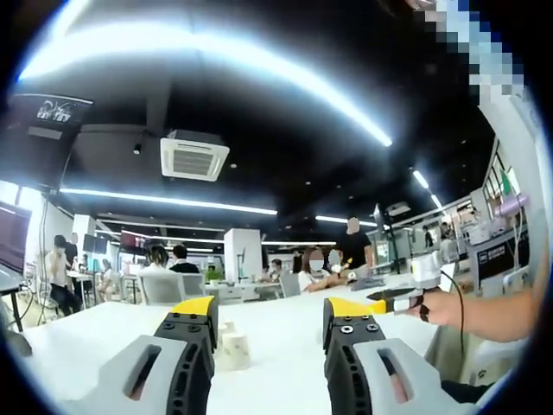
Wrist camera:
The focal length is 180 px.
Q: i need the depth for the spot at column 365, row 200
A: I'd estimate 4.212 metres.
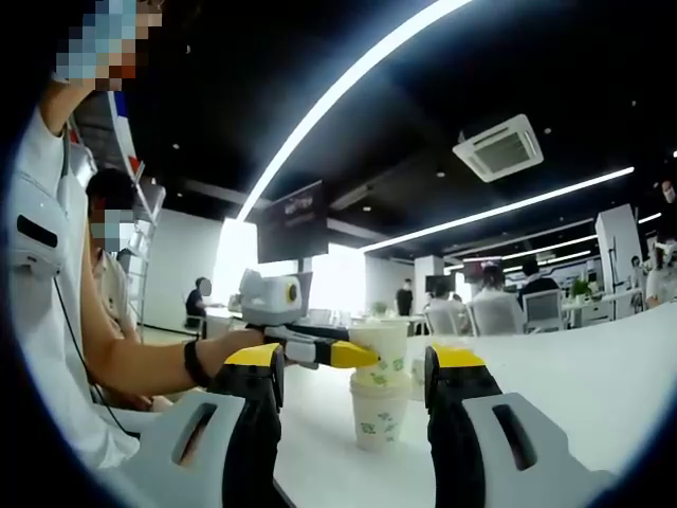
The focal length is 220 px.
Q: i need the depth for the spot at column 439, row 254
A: I'd estimate 6.363 metres.
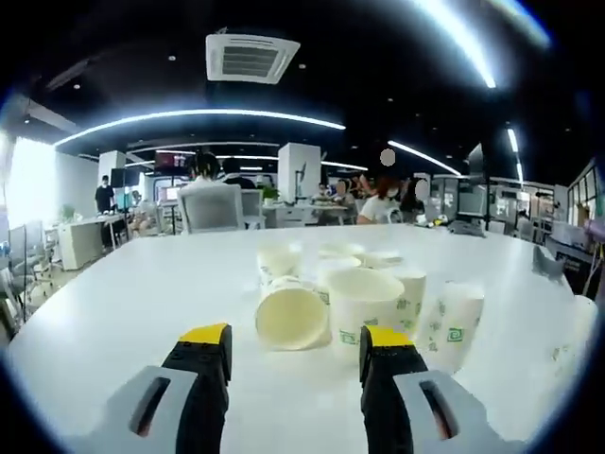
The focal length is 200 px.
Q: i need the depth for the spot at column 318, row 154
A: I'd estimate 5.134 metres.
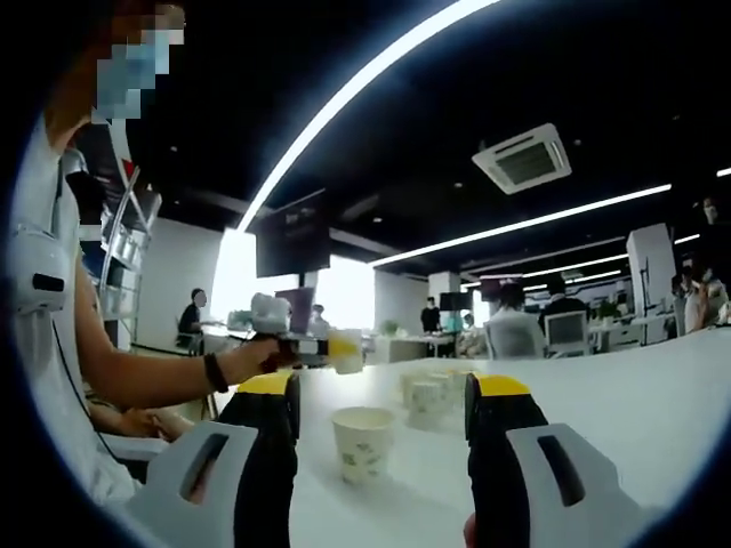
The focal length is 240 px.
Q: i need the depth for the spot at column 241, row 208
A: I'd estimate 3.853 metres.
